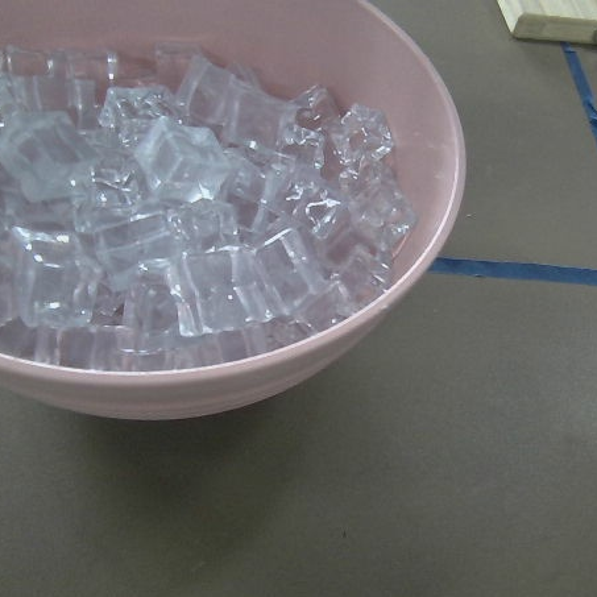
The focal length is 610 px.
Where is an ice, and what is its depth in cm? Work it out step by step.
Location: (40, 148)
Endpoints: (16, 177), (75, 131)
Size in the image = √((75 − 16)² + (177 − 131)²) = 75 px
True size ≈ 2.7 cm
Distance from the camera = focal length × true size ÷ size in the image = 610 × 2.7 ÷ 75 = 22.0 cm
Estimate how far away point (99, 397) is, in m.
0.154
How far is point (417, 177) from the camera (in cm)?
23.2
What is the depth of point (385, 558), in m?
0.229
